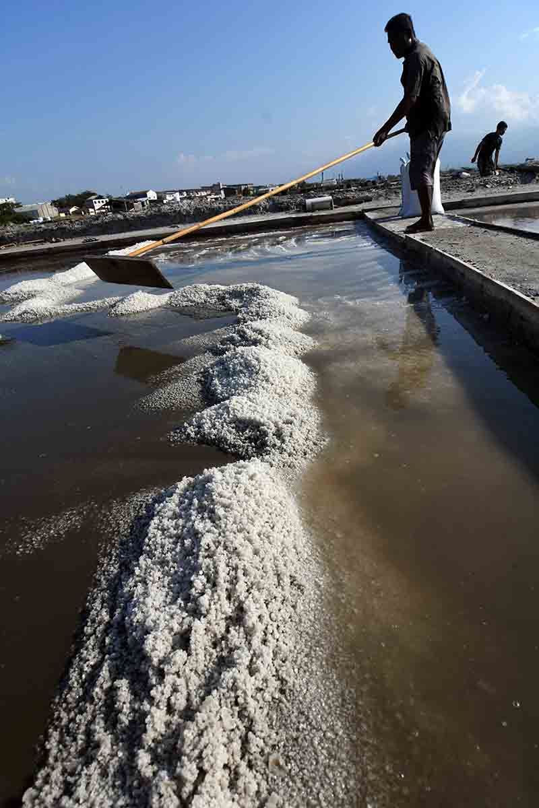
Operator: Could a parallel gripper set to 3 feet close around the dark silhouette of worker near (420, 112)? True or false?
Robot: True.
Operator: Which one is closer to the lens, the small salt mound near (257, 428) or the dark silhouette of worker near (420, 112), in this image?
Robot: Pretty sure it's the small salt mound.
Operator: How far apart are the small salt mound near (257, 428) and the dark silhouette of worker near (420, 112) in real space, point to point?
Robot: approx 11.6 feet
Operator: So how long's the dark silhouette of worker near (420, 112)?
Robot: It's 5.6 feet long.
